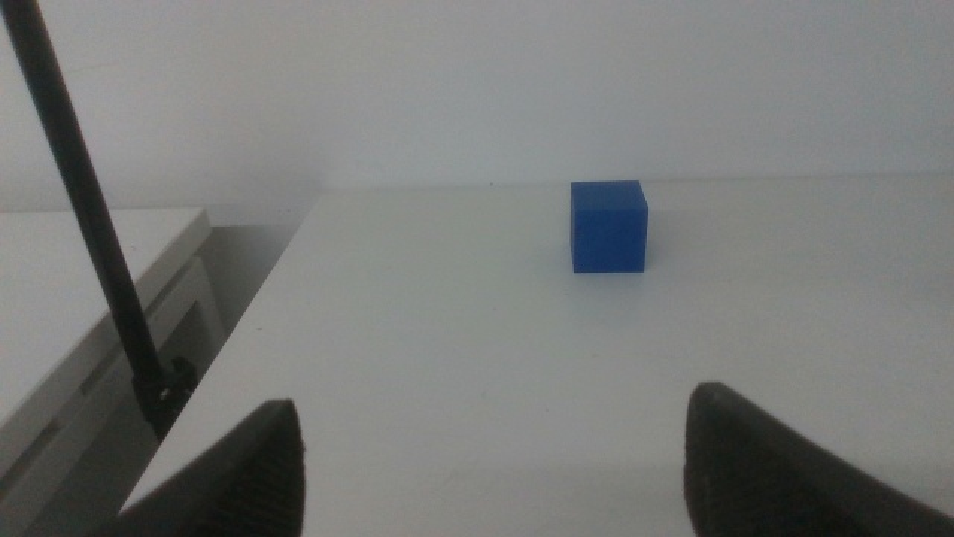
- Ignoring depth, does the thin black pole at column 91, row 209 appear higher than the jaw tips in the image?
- yes
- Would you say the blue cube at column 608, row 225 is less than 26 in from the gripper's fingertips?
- yes
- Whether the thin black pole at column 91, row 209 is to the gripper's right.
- no
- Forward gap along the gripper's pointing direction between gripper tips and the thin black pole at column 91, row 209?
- 29.4 cm
